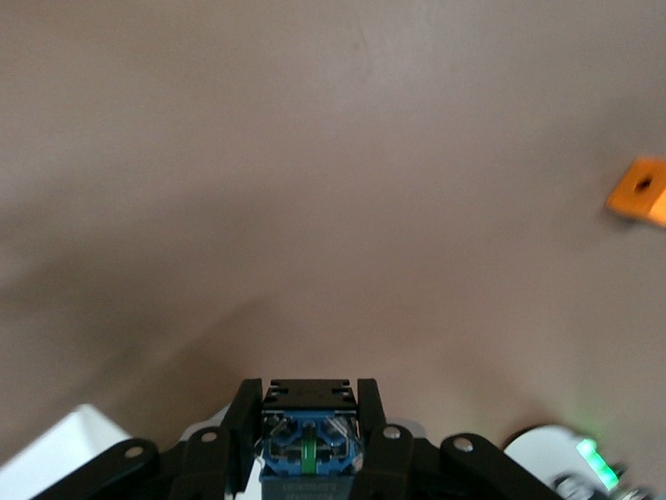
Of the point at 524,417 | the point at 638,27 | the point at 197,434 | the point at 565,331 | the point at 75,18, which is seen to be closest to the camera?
the point at 197,434

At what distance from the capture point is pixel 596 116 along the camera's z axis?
532mm

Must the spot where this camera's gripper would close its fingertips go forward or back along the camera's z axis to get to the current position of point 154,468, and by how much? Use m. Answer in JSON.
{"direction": "back", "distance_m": 0.056}

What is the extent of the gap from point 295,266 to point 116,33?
1.131 ft

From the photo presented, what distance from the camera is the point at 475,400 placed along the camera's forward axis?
0.652 meters

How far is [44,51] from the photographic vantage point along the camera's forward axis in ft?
1.477

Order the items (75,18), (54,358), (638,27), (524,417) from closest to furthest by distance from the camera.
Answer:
1. (75,18)
2. (638,27)
3. (54,358)
4. (524,417)

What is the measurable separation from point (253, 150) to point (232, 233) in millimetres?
112

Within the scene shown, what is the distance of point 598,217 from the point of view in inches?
22.70

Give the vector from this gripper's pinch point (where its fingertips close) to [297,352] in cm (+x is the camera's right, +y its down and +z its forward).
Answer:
(-4.6, 8.9, 42.9)

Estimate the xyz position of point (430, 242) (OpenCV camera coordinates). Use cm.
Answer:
(13.2, -1.3, 56.3)

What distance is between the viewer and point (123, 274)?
1.748ft

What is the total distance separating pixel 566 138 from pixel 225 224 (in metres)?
0.470

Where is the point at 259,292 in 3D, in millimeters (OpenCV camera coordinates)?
(-105, 56, 559)

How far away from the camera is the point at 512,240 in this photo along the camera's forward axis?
1.884 feet

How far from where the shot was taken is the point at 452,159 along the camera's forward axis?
1.744ft

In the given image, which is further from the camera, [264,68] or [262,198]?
[262,198]

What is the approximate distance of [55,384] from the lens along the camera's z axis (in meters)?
0.569

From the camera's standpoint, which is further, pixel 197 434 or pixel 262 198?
pixel 262 198

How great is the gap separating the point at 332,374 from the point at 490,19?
1.711 feet

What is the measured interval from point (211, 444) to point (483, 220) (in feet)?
1.704

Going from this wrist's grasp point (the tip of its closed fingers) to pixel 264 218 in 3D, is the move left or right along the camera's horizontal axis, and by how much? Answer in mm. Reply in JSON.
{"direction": "left", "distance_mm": 82}

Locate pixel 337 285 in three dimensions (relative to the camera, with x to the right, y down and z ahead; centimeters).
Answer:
(0.3, 4.8, 56.8)

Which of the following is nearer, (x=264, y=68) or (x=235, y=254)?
(x=264, y=68)

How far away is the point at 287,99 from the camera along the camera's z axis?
1.609ft

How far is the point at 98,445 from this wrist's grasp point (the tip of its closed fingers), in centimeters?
30.0

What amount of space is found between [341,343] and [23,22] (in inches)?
21.49
